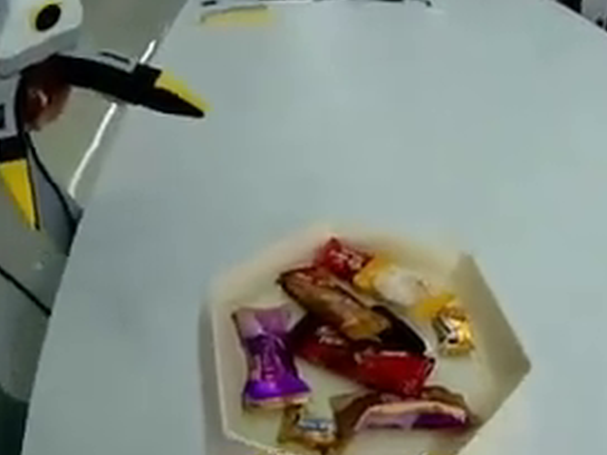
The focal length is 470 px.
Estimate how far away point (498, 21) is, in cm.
102.4
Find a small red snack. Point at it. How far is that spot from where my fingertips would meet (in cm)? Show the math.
Where the fingertips would meet: pixel (391, 452), depth ≈ 12.8 cm
Small red snack: pixel (384, 371), depth ≈ 29.2 cm
Ahead = object depth - fingertip depth = 29.2 - 12.8 = 16.4 cm
Right of the fingertips ≈ 1.0 cm
Down from the fingertips ≈ 1.5 cm
Total distance = √(ahead² + right² + down²) = √(16.4² + 1.0² + 1.5²) = 16.5 cm
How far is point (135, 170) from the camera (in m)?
0.468
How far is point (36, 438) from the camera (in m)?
0.253
